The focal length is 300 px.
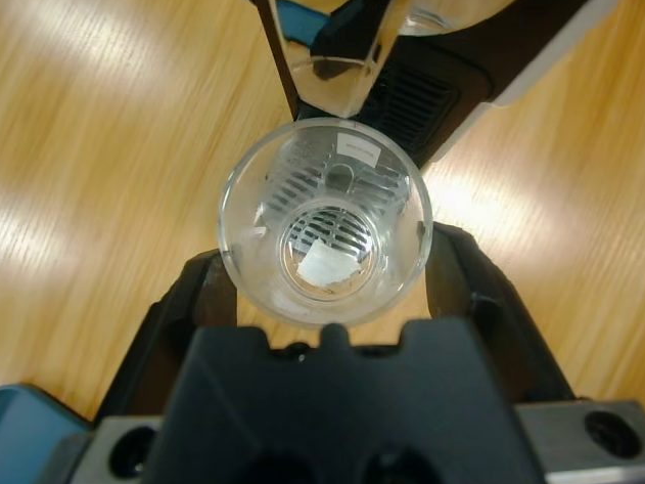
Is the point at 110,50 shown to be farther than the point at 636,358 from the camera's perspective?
Yes

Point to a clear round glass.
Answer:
[325, 222]

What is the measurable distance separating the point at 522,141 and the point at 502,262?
8.6cm

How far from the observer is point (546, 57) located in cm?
7.8

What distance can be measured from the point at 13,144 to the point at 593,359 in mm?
450

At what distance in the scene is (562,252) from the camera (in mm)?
207

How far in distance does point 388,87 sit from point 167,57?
192mm

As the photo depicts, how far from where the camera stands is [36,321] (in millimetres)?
220

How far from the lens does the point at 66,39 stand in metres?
0.233

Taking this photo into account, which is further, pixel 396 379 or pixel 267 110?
pixel 267 110

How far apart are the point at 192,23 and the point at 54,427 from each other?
0.310 meters

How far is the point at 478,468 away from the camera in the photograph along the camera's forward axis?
36 millimetres

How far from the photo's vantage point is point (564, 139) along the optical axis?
212 millimetres

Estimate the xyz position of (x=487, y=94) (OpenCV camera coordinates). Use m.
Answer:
(0.054, -0.048, 0.100)

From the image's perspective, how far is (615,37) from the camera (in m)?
0.215

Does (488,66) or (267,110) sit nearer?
(488,66)

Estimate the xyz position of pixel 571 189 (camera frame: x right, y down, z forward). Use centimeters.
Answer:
(17.5, -3.7, 20.9)

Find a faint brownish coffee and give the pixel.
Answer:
(328, 286)

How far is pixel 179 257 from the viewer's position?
219 mm
